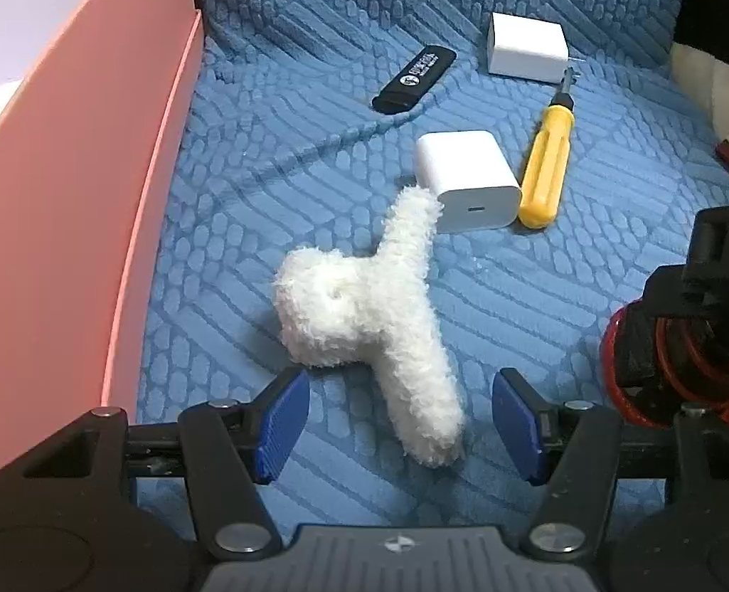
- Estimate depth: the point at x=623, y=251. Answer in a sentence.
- From the viewpoint of this photo, the point at x=623, y=251 is 254 millimeters away.
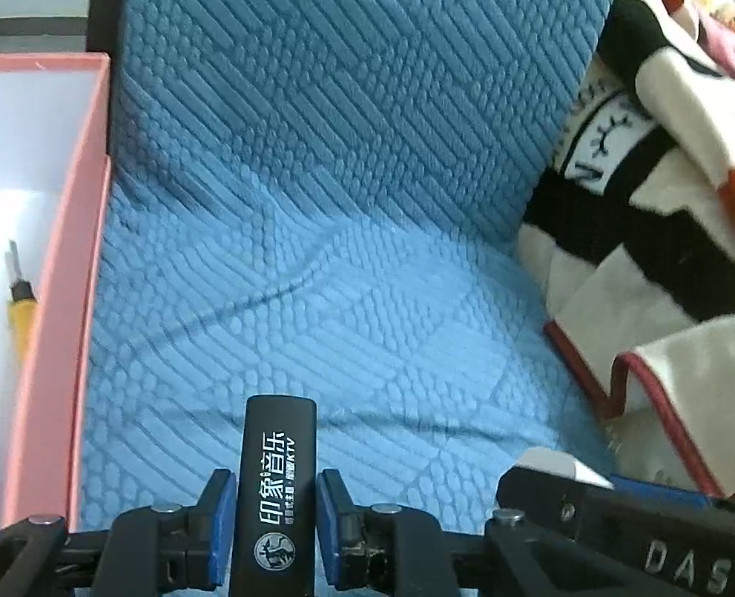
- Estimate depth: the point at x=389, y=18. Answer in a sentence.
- From the viewpoint of this photo, the point at x=389, y=18 is 388 millimeters away.
